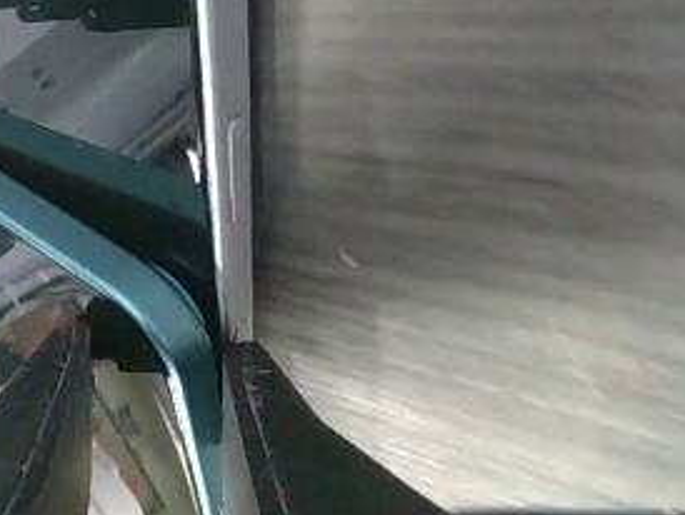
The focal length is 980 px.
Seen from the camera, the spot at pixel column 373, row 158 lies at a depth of 117 millimetres.
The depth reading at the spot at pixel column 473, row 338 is 130 millimetres.
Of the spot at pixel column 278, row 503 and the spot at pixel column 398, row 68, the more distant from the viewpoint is the spot at pixel column 398, row 68.
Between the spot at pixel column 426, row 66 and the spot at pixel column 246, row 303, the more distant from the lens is the spot at pixel column 246, row 303.
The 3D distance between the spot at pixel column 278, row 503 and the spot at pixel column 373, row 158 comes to 48 millimetres.
